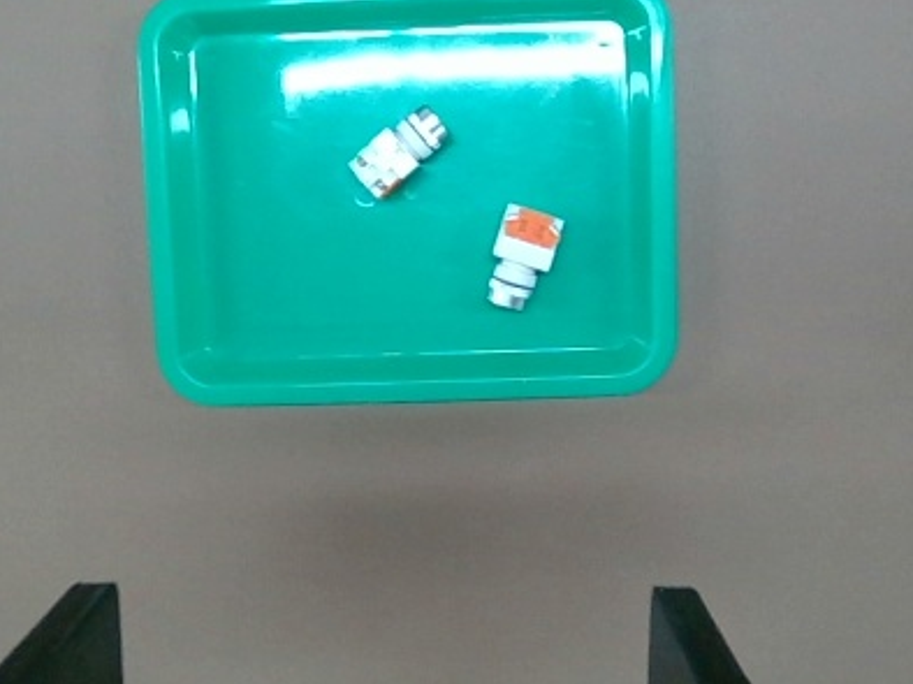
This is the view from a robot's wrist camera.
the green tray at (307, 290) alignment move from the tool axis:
Left 82 mm and up 9 mm
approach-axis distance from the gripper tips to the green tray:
435 mm
